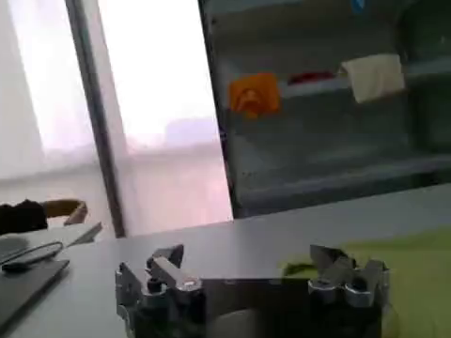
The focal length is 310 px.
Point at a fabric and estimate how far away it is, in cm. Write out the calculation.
Pixel: (374, 71)
Endpoints: (350, 83), (401, 70)
Apparent size = √((401 − 350)² + (83 − 70)²) = 53 px
Real size ≈ 19.4 cm
Distance = focal length × real size / apparent size = 310 × 19.4 / 53 = 113.5 cm
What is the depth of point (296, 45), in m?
1.493
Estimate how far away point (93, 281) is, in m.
0.446
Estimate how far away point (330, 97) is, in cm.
148.0
